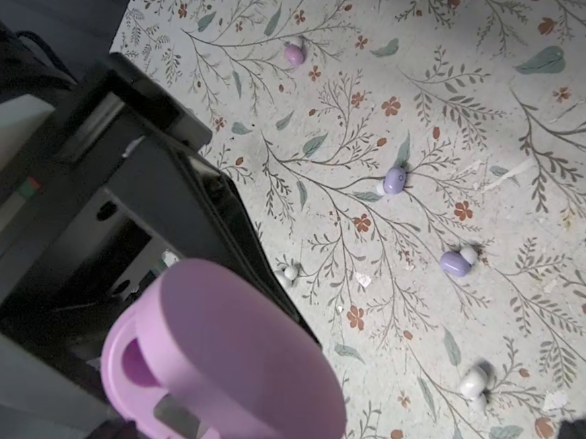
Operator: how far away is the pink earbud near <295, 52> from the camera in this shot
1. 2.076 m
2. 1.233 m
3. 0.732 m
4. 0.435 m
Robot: 4.
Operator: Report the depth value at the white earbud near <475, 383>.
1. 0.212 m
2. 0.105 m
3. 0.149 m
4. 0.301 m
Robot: 4.
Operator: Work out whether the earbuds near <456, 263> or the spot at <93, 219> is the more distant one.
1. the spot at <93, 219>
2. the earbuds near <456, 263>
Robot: 2.
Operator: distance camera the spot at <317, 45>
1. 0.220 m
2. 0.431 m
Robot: 2.
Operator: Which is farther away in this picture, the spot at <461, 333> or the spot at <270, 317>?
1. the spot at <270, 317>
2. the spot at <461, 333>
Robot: 2.
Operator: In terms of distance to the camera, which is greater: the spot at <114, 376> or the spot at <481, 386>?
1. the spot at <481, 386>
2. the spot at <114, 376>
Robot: 1.
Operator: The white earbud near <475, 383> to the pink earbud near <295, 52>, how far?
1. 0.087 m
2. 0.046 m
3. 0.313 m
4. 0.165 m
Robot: 3.
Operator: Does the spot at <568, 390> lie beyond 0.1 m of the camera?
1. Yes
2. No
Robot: 1.
